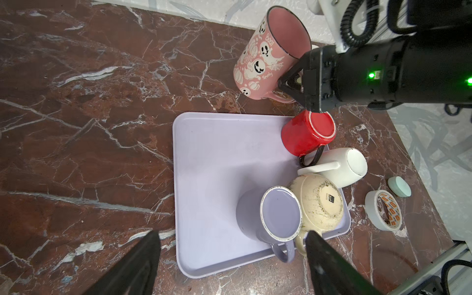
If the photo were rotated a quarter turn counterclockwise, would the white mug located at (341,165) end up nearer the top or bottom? Top.
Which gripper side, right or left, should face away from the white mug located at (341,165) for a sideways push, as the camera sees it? Left.
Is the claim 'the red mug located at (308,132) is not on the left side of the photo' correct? Yes.
